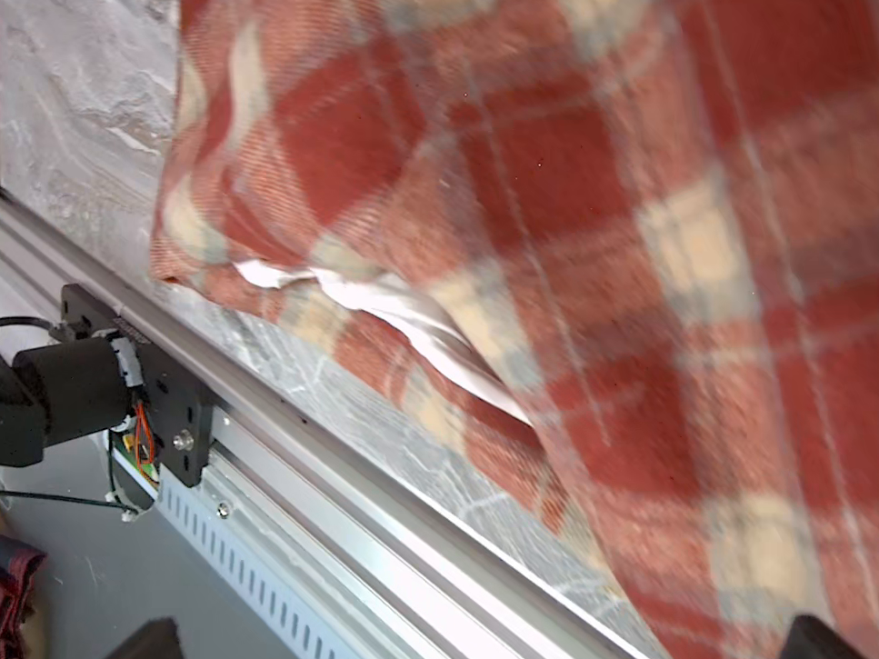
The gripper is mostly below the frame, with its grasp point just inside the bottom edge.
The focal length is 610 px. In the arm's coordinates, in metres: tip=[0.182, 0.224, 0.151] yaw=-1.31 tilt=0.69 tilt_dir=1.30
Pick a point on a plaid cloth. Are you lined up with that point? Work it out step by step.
Plaid cloth: at (824, 94)
Spot straight below the gripper: (690, 440)
Error right in the image: about 0.030 m
Error up in the image: about 0.092 m
Image right, in the arm's axes = (cos(yaw), sin(yaw)) = (cos(-1.31), sin(-1.31)) = (0.258, -0.966)
Image up, in the arm's axes = (-sin(yaw), cos(yaw)) = (0.966, 0.258)
Move = error right * image right + error up * image up = 0.030 * (0.258, -0.966) + 0.092 * (0.966, 0.258) = (0.097, -0.005) m
Target = tip + move = (0.182, 0.224) + (0.097, -0.005) = (0.279, 0.219) m
Length of the move = sqrt(0.097^2 + (-0.005)^2) = 0.097 m
Lined up (within 0.02 m)? 0.097 >= 0.02, so no
